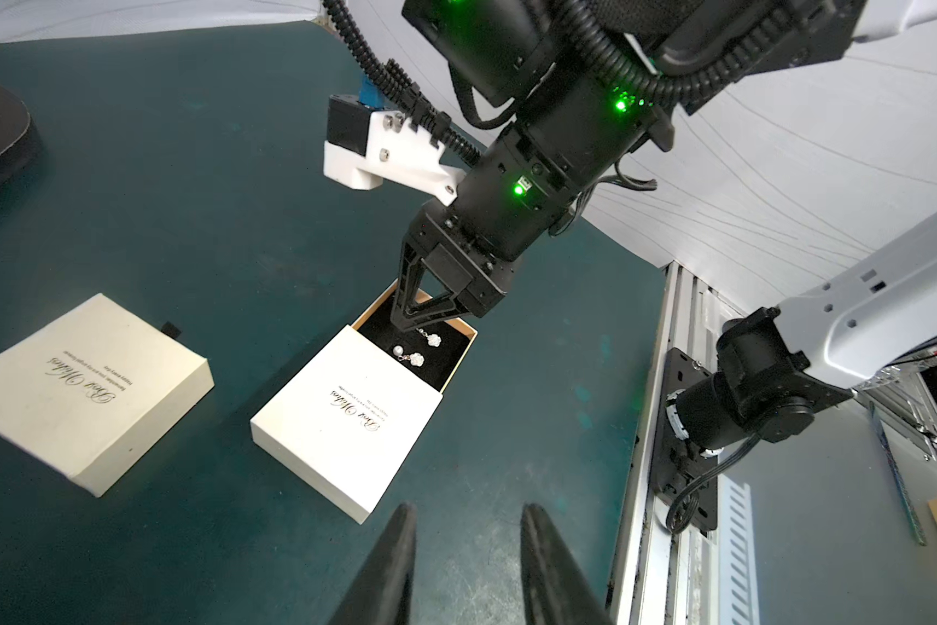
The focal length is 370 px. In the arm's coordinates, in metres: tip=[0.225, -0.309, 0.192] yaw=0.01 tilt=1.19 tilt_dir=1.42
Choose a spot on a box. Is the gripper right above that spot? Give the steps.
Box: pixel (342, 422)
Spot straight below the gripper: (364, 594)
Error right in the picture ≈ -0.034 m
Error up in the picture ≈ 0.082 m
Picture right, in the arm's axes = (cos(yaw), sin(yaw)) = (cos(0.01), sin(0.01)) = (1.000, 0.010)
Picture up, in the arm's axes = (-sin(yaw), cos(yaw)) = (-0.010, 1.000)
Move = error right × picture right + error up × picture up = -0.034 × (1.000, 0.010) + 0.082 × (-0.010, 1.000) = (-0.035, 0.082) m
New position = tip + move = (0.225, -0.309) + (-0.035, 0.082) = (0.190, -0.227) m
Distance to move = √((-0.035)² + 0.082²) = 0.089 m
Lined up (within 0.02 m)? 0.089 ≥ 0.02, so no
